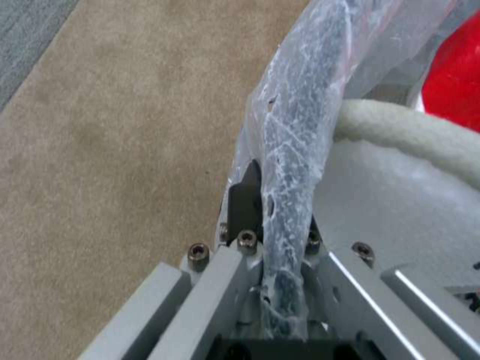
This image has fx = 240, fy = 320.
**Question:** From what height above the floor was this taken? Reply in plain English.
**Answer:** It's 420 millimetres up.

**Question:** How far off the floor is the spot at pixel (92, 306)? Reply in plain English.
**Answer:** Its height is 0 millimetres.

